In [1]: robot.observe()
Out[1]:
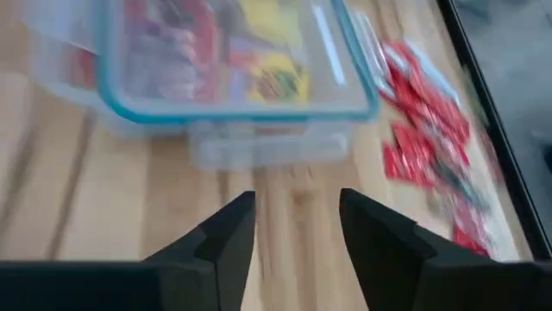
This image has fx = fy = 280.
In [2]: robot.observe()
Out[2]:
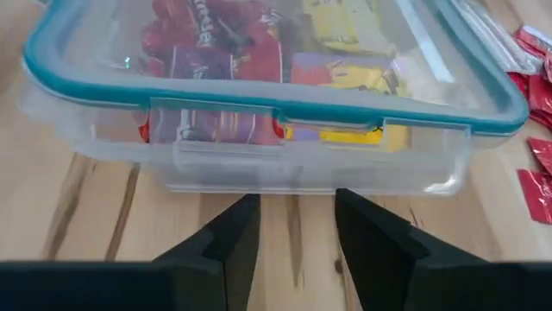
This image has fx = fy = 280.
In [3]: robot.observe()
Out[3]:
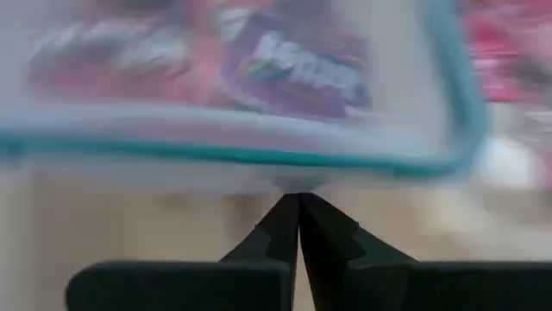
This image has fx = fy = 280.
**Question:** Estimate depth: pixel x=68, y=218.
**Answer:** about 131 millimeters

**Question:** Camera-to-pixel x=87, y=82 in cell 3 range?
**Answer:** about 142 millimeters

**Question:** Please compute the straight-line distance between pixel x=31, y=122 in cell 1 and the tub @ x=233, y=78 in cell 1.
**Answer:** about 176 millimeters

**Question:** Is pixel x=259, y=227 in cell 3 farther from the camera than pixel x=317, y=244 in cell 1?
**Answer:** nope

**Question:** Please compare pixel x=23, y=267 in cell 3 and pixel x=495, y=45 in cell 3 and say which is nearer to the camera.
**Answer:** pixel x=23, y=267 in cell 3

